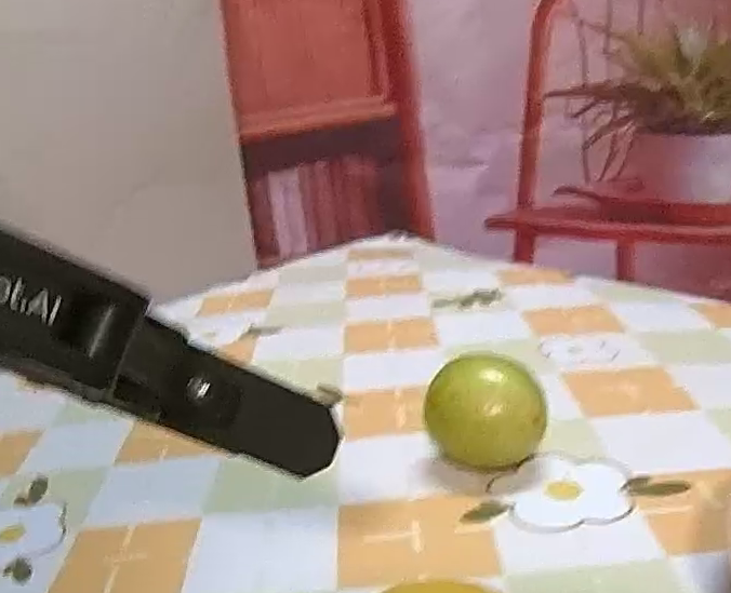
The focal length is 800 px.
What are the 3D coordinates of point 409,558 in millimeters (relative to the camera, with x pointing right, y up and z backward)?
(14, -87, -259)

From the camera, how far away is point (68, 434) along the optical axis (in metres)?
0.402

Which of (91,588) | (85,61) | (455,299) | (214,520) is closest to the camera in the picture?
(91,588)

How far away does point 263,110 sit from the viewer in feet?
2.994

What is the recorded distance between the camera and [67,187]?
4.125ft

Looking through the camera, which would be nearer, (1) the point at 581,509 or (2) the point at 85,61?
(1) the point at 581,509

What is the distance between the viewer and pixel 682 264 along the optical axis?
0.938 meters

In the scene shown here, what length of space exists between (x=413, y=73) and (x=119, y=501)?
0.679 metres

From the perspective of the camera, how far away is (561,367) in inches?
15.85

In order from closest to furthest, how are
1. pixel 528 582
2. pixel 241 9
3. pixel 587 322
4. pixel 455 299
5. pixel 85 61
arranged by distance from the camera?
pixel 528 582
pixel 587 322
pixel 455 299
pixel 241 9
pixel 85 61

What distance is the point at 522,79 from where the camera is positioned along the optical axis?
89.1 cm

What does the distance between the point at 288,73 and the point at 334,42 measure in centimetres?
6.2

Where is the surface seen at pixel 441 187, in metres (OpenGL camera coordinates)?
(0.085, 0.128, -0.930)

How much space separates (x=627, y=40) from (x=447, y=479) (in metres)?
0.722

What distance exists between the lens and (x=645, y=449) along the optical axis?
0.311 m

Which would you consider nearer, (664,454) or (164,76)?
(664,454)

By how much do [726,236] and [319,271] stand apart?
0.550 metres

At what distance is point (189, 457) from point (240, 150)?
0.624 metres

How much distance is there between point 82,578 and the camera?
0.273 meters

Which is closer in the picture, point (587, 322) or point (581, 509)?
point (581, 509)

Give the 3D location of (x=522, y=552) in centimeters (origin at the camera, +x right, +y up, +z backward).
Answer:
(5.2, -8.4, -25.4)

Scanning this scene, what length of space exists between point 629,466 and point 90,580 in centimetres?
21.2

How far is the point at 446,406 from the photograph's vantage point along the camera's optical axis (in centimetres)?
30.3
